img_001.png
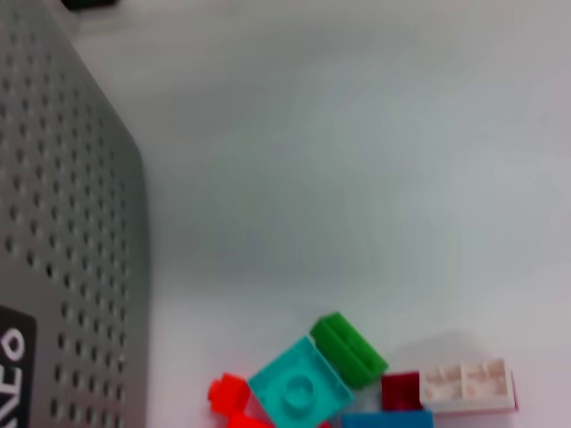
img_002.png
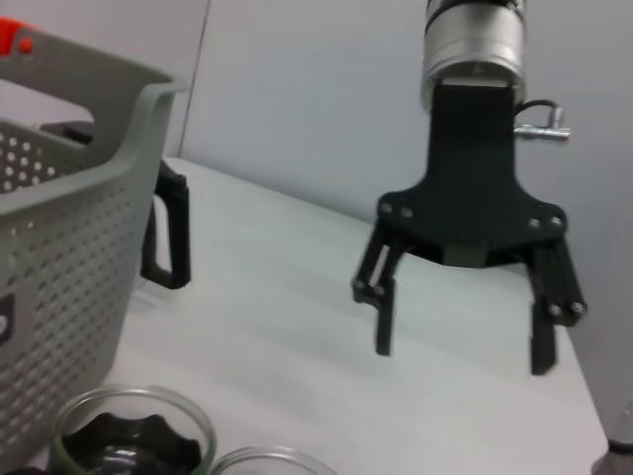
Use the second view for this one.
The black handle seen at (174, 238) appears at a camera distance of 0.47 m.
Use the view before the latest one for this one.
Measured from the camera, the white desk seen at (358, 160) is 0.27 m away.
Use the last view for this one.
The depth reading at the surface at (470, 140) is 0.34 m.
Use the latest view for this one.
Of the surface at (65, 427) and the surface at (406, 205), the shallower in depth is the surface at (65, 427).
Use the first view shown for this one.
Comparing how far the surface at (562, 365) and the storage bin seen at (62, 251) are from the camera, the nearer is the storage bin seen at (62, 251).
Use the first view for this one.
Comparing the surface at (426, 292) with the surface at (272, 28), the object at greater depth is the surface at (272, 28).
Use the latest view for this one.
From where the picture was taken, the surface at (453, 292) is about 0.71 m away.
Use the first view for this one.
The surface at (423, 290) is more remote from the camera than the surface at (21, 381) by 0.09 m.
